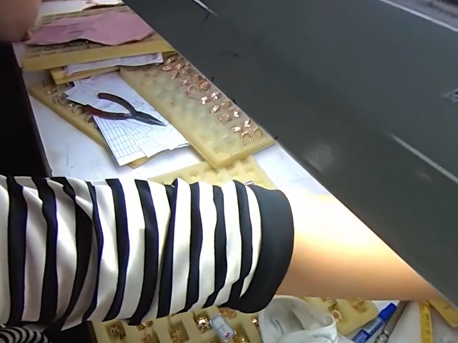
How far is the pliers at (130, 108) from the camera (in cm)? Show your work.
Edge pixels: (82, 104), (166, 125)
True size across the view ≈ 12.7 cm
Size in the image = sqrt((166 - 82)^2 + (125 - 104)^2) = 87 px
Focal length ≈ 300 px
Distance from the camera = focal length * true size / size in the image = 300 * 12.7 / 87 = 43.8 cm
